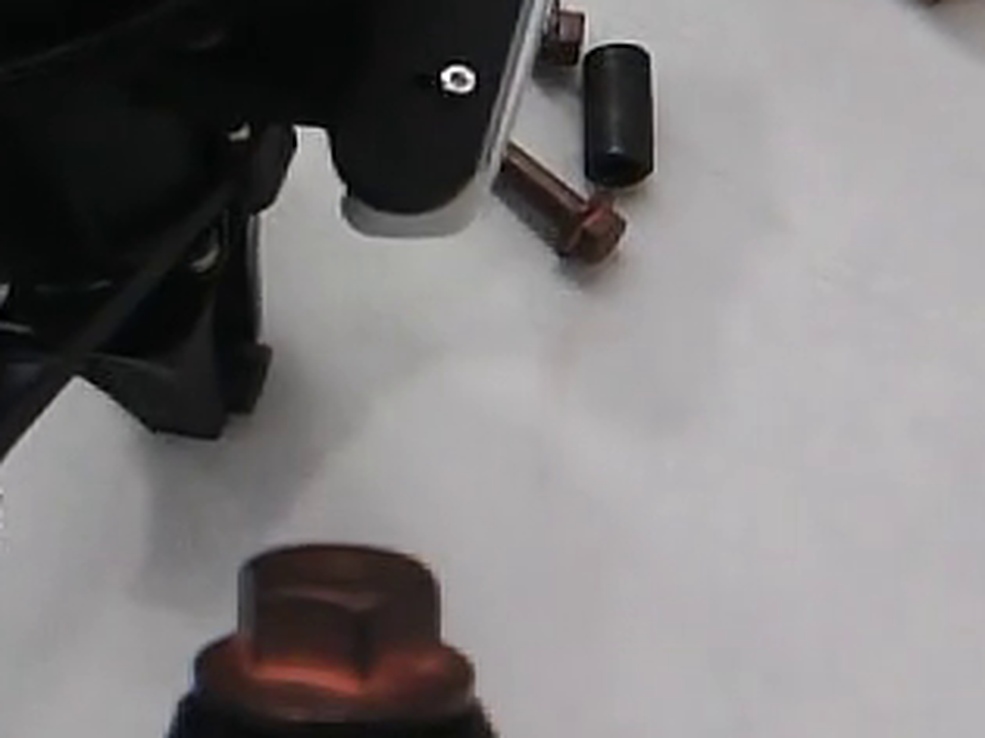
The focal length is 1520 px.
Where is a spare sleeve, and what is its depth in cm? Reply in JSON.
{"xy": [620, 114], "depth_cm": 39.2}
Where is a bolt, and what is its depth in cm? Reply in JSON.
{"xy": [336, 626], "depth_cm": 10.5}
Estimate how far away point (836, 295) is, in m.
0.39
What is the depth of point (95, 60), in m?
0.21
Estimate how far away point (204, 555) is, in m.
0.36
